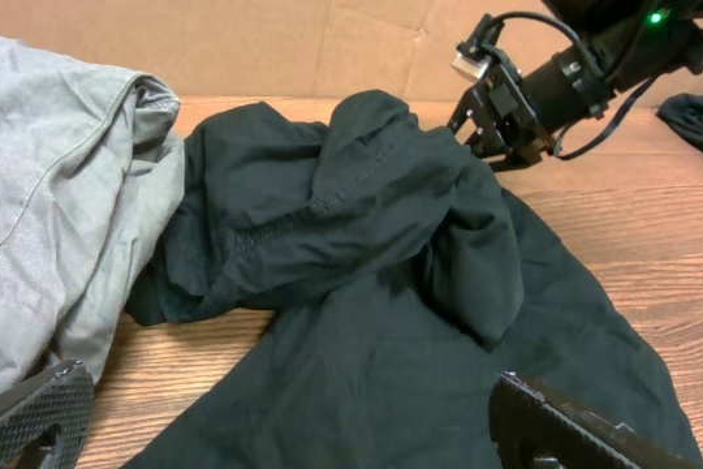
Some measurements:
Which way along the image's horizontal axis does the black cloth at (349,227) need to go to meet the grey garment at (30,147)? Reply with left or right. -> Left.
Does pushing the gripper 300 millimeters ahead make its fingertips overshoot the grey garment at (30,147)? Reply YES or NO. -> YES.
I need the image direction: is the grey garment at (30,147) up or down from the black cloth at (349,227) in this shot? -> Up.
